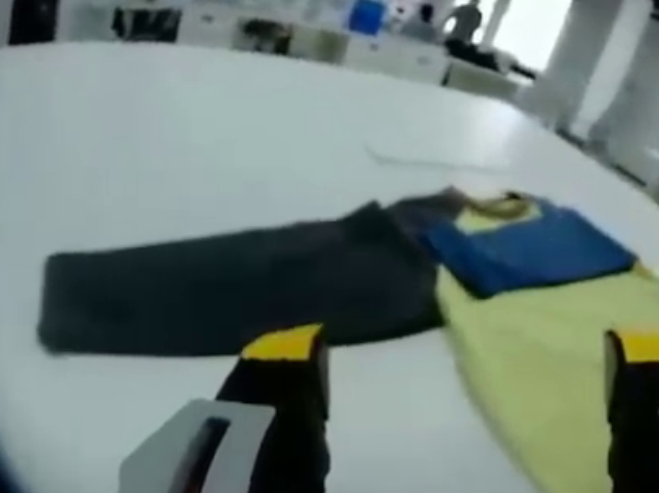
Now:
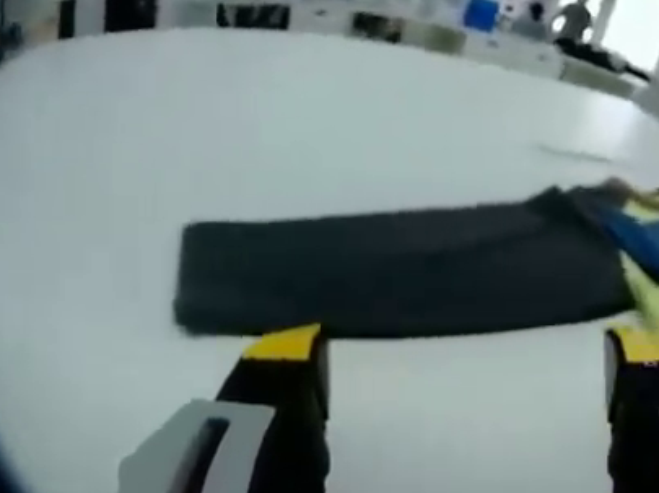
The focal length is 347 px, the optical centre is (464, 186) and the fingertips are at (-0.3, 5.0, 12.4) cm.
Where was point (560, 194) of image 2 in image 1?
[379, 209]
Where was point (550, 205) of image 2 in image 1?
[365, 222]
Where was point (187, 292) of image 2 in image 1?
[50, 317]
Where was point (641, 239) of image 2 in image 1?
[465, 251]
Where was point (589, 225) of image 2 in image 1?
[404, 240]
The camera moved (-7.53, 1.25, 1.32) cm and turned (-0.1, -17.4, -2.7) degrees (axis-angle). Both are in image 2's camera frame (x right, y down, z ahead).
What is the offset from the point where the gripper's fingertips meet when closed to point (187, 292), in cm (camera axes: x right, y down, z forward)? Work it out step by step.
Same point in image 1: (50, 317)
Lens distortion: too large to triangulate
Depth by eye: about 14.2 cm
Right of the camera: about -15.7 cm
Down from the camera: about 6.0 cm
From the fingertips = (right, down, depth) - fingertips = (-15.7, 6.0, 14.2) - (-0.3, 5.0, 12.4) = (-15.4, 1.0, 1.8) cm
Between the fingers? no
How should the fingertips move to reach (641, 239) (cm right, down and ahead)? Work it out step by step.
Same point in image 1: (465, 251)
Lens distortion: too large to triangulate
Depth by eye: about 30.0 cm
Right of the camera: about 17.1 cm
Down from the camera: about 5.2 cm
From the fingertips = (right, down, depth) - fingertips = (17.1, 5.2, 30.0) - (-0.3, 5.0, 12.4) = (17.4, 0.2, 17.6) cm
Between the fingers? no
